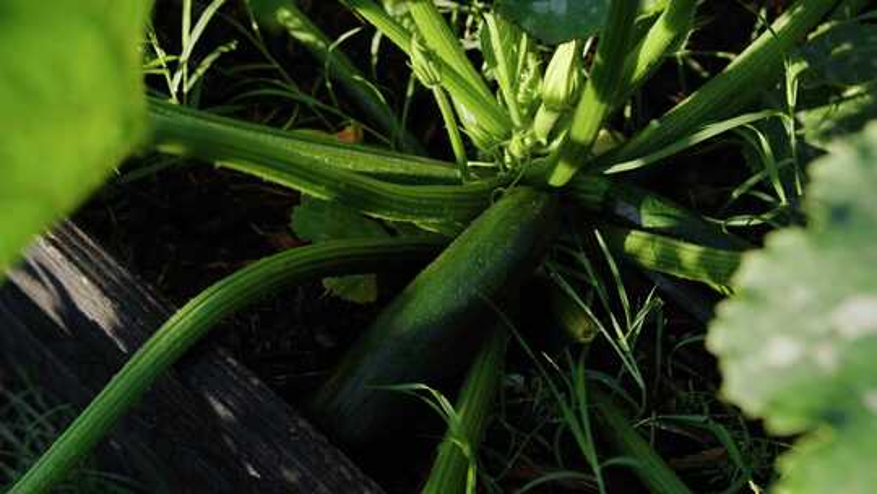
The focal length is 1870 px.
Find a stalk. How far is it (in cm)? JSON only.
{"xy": [322, 174], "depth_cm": 128.4}
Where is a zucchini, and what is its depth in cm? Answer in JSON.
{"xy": [436, 317], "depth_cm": 137.6}
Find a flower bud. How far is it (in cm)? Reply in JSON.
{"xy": [557, 88], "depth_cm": 139.4}
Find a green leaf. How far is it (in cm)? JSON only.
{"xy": [335, 229], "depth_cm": 147.5}
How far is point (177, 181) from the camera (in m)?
1.585
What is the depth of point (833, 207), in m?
0.924
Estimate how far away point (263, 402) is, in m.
1.356
